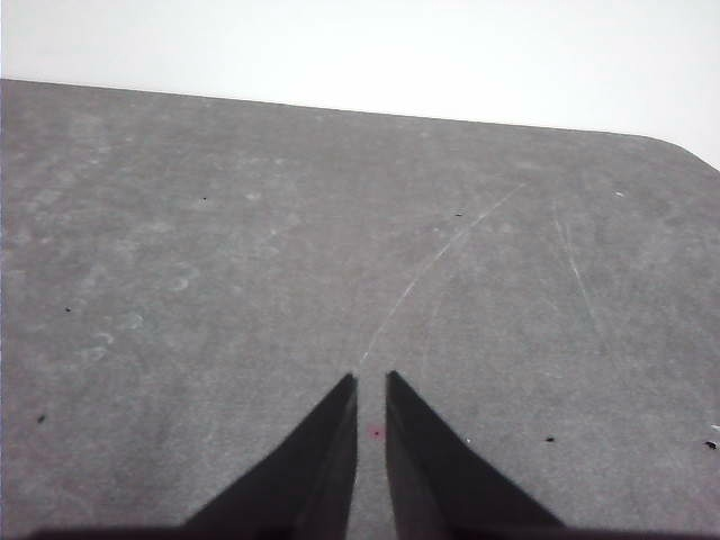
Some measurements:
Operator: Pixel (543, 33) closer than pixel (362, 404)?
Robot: no
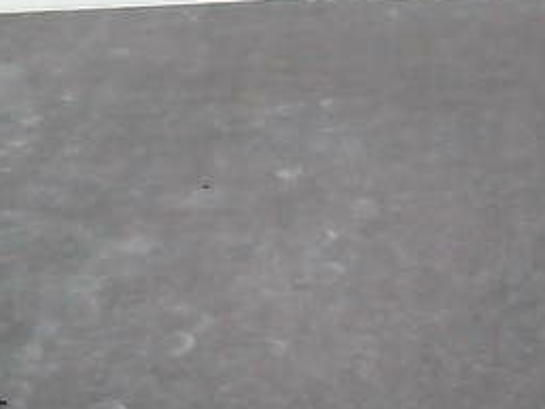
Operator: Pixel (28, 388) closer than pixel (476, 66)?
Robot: yes
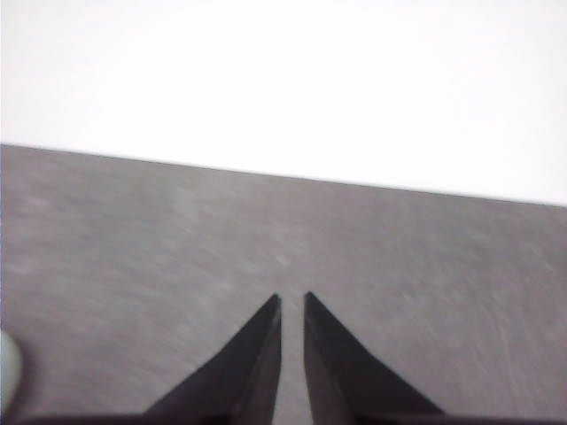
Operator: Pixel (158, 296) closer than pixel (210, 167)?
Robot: yes
